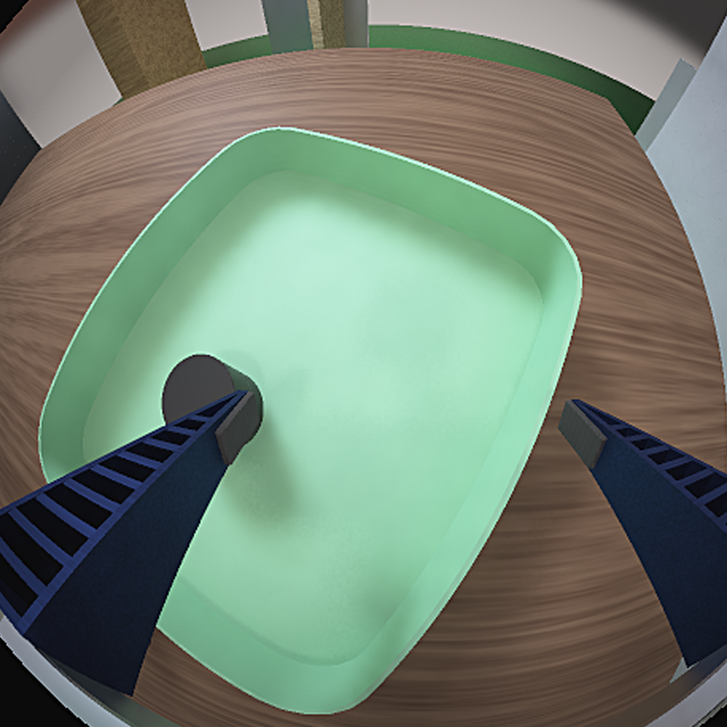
A string stretched from the tray seen at column 355, row 388 to the point at column 431, row 544 would measure 0.091 m.
A string stretched from the point at column 353, row 474 to the cylinder seen at column 204, row 387 would measure 0.083 m.
A string stretched from the point at column 436, row 225 to the point at column 403, row 404 would measure 0.118 m.
A string stretched from the point at column 96, row 271 to the point at column 118, row 317 would measure 0.109 m.
The cylinder seen at column 204, row 387 appears at a camera distance of 0.131 m.
